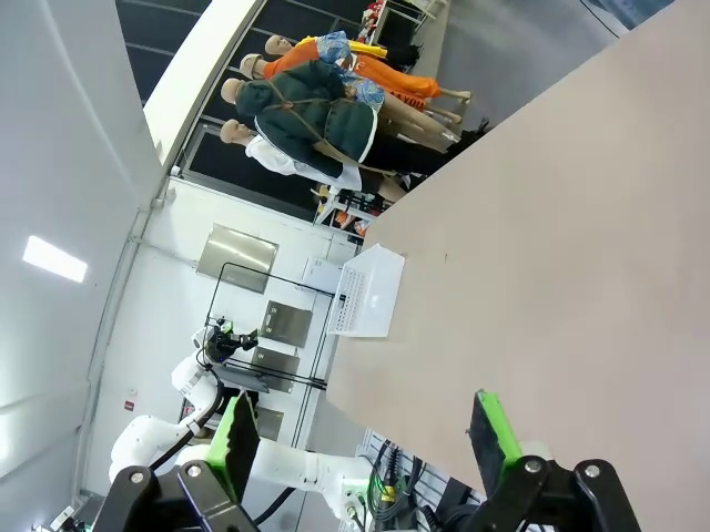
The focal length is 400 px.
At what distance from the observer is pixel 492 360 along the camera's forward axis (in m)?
0.514

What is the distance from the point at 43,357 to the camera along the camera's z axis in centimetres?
221.7

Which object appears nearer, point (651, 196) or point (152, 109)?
point (651, 196)

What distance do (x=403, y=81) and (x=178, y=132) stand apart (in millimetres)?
2513

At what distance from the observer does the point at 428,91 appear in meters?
2.889

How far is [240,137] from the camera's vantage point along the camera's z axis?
8.112 ft

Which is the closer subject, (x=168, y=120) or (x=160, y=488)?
(x=160, y=488)

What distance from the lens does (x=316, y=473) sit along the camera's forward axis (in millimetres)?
966

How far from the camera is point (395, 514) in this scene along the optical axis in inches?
31.64

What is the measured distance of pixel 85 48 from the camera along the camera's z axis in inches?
63.25

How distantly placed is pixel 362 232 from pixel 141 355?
8.553 ft

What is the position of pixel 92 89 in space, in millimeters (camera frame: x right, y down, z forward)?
(-1617, -1176, 1897)

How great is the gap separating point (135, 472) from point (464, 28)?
452.7 cm

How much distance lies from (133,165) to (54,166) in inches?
52.53

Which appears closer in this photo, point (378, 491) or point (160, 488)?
point (160, 488)

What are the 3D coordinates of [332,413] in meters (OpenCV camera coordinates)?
(-0.237, 1.308, 3.819)

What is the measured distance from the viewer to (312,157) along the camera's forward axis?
7.248 ft

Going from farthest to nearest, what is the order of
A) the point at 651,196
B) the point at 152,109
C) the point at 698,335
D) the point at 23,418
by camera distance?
the point at 152,109 → the point at 23,418 → the point at 651,196 → the point at 698,335

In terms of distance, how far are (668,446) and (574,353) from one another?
0.156 m

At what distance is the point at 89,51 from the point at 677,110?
2.568 metres

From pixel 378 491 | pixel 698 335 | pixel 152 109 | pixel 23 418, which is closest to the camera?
pixel 698 335

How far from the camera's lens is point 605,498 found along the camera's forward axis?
0.082 metres

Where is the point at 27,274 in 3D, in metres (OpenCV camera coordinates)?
(-1.962, -0.039, 1.832)
